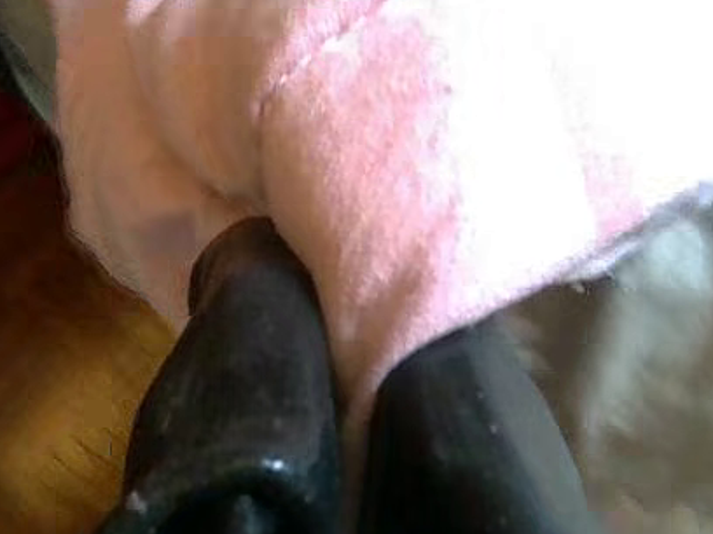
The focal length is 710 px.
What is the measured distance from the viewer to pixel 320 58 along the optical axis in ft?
0.223

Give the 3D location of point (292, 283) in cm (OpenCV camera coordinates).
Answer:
(-0.6, 0.2, 6.1)

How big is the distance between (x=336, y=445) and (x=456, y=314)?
1.4 cm

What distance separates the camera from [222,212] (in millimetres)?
85

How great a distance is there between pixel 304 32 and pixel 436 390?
0.037 meters

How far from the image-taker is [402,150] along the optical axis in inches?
2.44

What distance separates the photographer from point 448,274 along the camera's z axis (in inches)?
2.29

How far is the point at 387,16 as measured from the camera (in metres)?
0.068

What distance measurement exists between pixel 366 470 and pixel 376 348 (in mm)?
11

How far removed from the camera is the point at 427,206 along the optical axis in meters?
0.060

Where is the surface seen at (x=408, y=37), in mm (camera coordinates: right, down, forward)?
(5, -21, 66)

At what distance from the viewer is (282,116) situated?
0.222 feet

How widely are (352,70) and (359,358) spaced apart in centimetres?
2.7

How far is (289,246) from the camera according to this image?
0.067m

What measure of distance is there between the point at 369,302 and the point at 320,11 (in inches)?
1.17

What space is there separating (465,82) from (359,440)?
0.033 meters

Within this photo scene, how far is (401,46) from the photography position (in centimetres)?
6.6

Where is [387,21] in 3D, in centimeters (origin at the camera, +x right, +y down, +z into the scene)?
(0.3, -2.3, 6.7)
